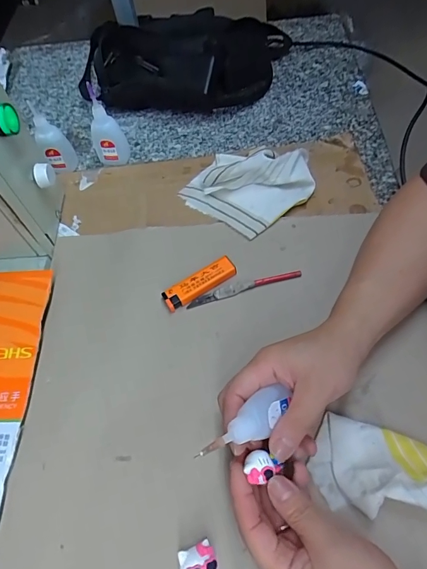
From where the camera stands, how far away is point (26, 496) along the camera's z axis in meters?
0.324

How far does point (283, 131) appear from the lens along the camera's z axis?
548 mm

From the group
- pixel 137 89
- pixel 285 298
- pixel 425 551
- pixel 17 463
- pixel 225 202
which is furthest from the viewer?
pixel 137 89

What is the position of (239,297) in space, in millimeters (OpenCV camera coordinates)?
(27, 13, 405)

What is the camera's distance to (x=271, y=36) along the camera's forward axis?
62.9cm

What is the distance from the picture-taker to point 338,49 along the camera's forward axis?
0.641m

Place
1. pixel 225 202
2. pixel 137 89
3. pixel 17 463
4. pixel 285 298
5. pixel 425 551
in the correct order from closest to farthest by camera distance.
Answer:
pixel 425 551 → pixel 17 463 → pixel 285 298 → pixel 225 202 → pixel 137 89

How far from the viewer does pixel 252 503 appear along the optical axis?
0.870 feet

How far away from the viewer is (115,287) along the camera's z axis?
426mm

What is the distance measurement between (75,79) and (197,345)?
0.533 metres

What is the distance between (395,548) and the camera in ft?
0.934

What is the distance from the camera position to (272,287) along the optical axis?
40.7cm

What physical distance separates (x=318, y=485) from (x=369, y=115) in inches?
18.97

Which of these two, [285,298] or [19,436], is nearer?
[19,436]

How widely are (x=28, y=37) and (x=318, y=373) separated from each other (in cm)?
251.0

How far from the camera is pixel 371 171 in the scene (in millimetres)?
490

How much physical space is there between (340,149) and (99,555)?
50.3 centimetres

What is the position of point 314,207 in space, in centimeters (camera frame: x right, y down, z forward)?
(11.9, -9.1, 46.1)

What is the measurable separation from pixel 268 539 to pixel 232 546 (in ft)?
0.198

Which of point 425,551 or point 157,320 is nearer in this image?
point 425,551

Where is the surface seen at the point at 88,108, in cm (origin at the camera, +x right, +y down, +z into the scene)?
(-19.5, -27.4, 61.1)

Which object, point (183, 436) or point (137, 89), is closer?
point (183, 436)
